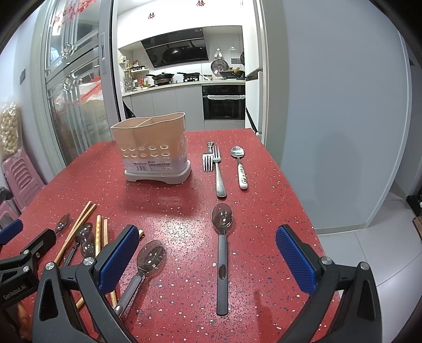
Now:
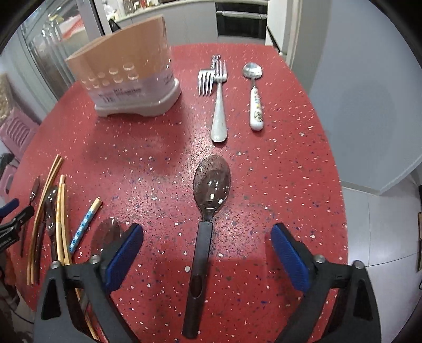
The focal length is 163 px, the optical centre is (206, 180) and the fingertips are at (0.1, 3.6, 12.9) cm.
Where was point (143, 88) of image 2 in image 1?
[171, 163]
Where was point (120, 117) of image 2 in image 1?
[148, 182]
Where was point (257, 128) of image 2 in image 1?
[244, 187]
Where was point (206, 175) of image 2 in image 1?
[218, 212]
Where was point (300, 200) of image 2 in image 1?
[277, 221]
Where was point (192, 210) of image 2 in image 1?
[212, 233]
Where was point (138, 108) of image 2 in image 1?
[164, 177]
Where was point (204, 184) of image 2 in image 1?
[217, 216]
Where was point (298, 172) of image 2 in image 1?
[273, 207]
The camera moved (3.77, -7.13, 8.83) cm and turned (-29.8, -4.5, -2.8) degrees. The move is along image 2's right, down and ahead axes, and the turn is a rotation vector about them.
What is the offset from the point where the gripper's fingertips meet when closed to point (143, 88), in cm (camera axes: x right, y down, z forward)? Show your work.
Match in image 1: (171, 163)
Lens distortion: too large to triangulate
Depth ≈ 16.4 cm
Right of the camera ≈ -7.7 cm
Down from the camera ≈ -11.2 cm
From the fingertips = (right, down, depth) - fingertips = (-7.7, -11.2, 16.4) - (0.1, 3.6, 12.9) = (-7.8, -14.8, 3.5) cm
If I closed now, would that point be between the fingertips? no
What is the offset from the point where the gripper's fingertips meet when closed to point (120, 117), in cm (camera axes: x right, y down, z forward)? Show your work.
Match in image 1: (148, 182)
Lens distortion: too large to triangulate
Depth ≈ 21.8 cm
Right of the camera ≈ -13.7 cm
Down from the camera ≈ -10.0 cm
From the fingertips = (right, down, depth) - fingertips = (-13.7, -10.0, 21.8) - (0.1, 3.6, 12.9) = (-13.8, -13.6, 8.9) cm
If I closed now, would that point be between the fingertips? no
